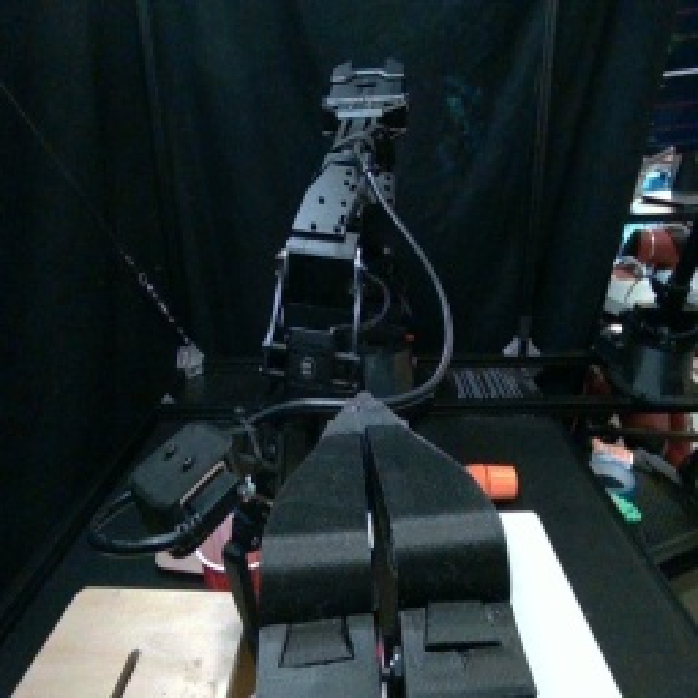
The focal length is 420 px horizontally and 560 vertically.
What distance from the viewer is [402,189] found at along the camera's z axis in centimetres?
85.1

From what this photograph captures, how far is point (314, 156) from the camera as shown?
33.20 inches
